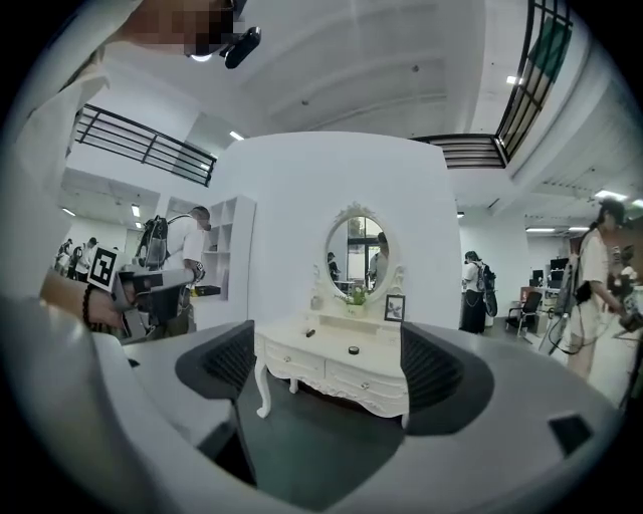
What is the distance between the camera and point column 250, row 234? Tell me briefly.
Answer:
1.723 m from the camera.
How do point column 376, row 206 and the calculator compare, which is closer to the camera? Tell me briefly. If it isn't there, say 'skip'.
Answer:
skip
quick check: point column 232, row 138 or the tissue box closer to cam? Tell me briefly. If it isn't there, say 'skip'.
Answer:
skip
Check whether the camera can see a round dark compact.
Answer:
yep
